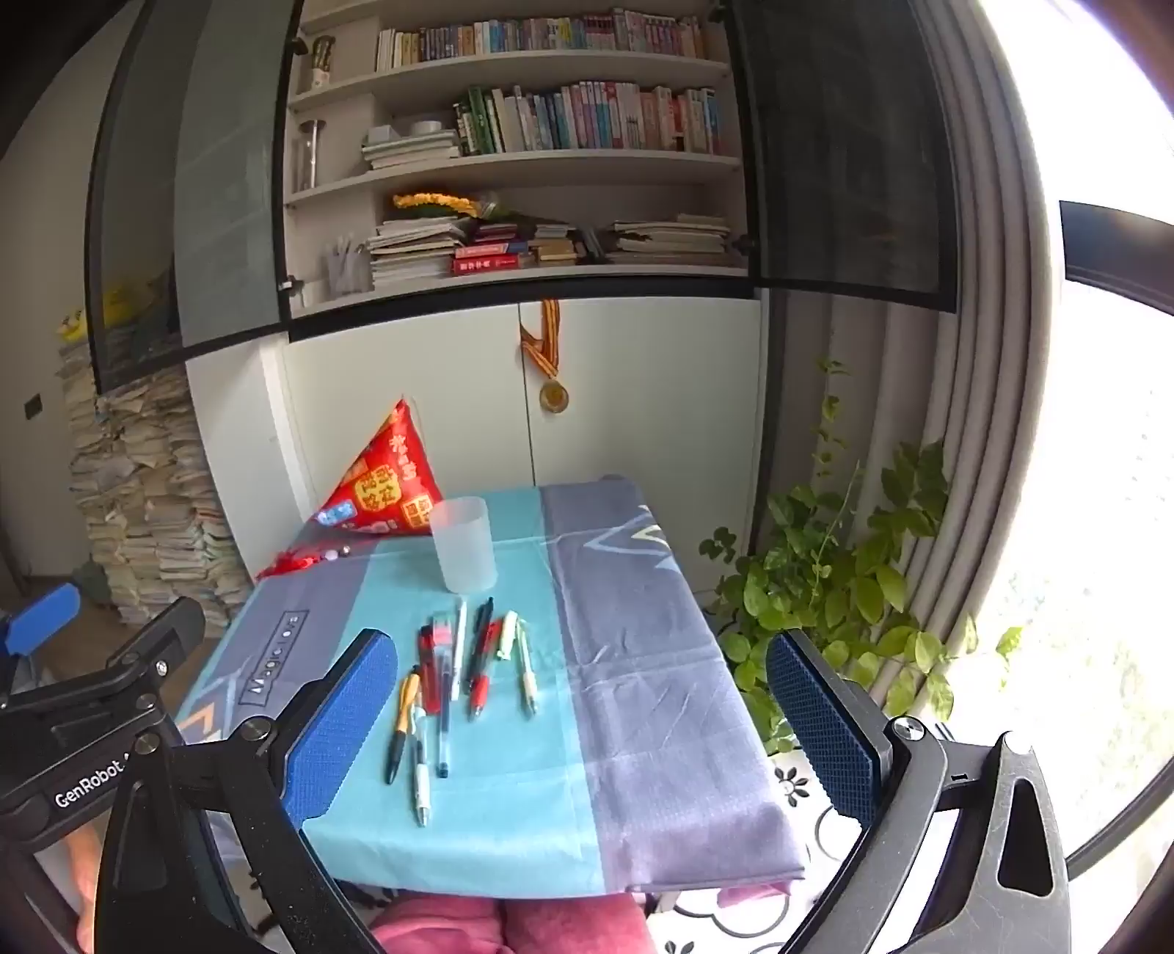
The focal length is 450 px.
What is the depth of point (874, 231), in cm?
51.0
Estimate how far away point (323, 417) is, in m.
0.855
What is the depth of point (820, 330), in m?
0.797
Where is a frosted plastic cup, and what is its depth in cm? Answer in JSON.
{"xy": [454, 544], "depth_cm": 49.1}
